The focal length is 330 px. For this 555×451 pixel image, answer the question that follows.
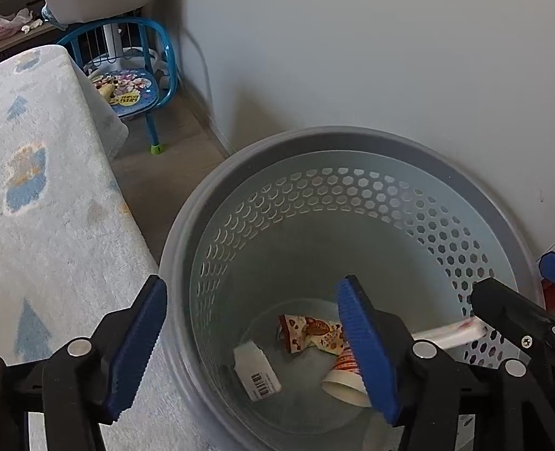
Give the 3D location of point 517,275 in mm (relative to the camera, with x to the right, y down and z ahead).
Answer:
(185, 41, 203)

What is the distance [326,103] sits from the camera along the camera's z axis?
1.451 feet

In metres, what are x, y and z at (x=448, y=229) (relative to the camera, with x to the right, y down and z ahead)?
(0.155, 0.005, 0.272)

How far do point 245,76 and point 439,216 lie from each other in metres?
0.49

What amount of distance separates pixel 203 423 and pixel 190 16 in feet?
2.92

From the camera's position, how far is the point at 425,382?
0.07m

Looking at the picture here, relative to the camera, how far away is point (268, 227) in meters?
0.30

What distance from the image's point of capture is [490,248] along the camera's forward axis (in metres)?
0.23

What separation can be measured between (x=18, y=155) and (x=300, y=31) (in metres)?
0.40

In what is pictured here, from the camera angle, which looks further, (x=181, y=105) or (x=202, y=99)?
(x=181, y=105)

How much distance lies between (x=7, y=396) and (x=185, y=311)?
4.24 inches

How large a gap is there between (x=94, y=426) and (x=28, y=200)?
242 millimetres

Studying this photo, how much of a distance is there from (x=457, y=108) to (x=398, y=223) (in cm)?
12.7

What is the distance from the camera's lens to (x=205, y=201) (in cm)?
19.7

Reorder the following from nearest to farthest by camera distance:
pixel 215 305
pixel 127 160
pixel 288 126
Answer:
pixel 215 305 → pixel 288 126 → pixel 127 160

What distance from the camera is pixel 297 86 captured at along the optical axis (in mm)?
484

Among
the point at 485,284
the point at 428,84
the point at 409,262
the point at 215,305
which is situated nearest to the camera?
the point at 485,284

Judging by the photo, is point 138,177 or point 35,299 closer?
point 35,299

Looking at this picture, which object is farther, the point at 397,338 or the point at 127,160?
the point at 127,160

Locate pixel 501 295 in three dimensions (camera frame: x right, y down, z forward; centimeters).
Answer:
(9.4, 3.0, 11.3)

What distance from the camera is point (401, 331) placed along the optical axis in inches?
3.50

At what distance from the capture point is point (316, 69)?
1.399ft

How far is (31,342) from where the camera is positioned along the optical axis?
0.16 meters
